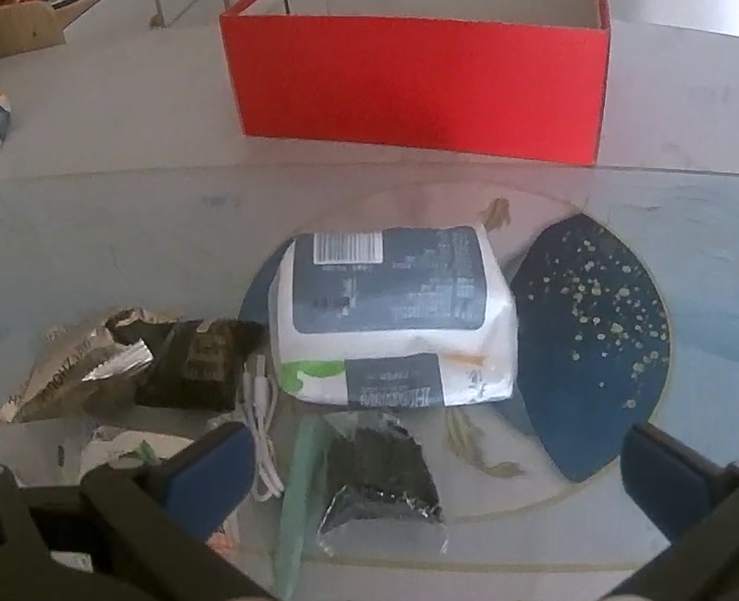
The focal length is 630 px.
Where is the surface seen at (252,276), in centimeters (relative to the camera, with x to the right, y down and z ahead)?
(-7.2, -1.4, 39.0)

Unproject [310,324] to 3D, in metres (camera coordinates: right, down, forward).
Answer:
(-0.027, 0.011, 0.296)

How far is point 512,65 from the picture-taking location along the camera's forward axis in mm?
389

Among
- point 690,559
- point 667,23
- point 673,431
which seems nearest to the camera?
point 690,559

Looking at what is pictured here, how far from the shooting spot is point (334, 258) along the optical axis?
0.300 meters

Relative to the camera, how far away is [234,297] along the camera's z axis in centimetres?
37.9

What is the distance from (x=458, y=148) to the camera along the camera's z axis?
45.5 cm

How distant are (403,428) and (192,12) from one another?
1.133 meters

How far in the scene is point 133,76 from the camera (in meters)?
0.632

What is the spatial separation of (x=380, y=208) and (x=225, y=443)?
12.67 inches

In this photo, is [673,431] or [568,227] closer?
[673,431]

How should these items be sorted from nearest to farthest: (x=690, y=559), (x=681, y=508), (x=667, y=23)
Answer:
(x=690, y=559)
(x=681, y=508)
(x=667, y=23)

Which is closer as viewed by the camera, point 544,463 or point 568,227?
point 544,463

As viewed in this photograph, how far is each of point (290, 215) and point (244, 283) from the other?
6.7 cm

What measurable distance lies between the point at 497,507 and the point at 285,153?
1.050ft

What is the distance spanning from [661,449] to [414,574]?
176 millimetres

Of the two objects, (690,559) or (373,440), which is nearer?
(690,559)

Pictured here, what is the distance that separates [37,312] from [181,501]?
0.353 m

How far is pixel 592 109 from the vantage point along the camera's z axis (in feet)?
1.300

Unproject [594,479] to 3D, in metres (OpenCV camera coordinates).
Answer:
(0.101, 0.083, 0.271)

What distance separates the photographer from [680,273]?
1.154 ft

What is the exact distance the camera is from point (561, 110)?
15.89 inches

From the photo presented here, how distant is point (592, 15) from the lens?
0.529 meters
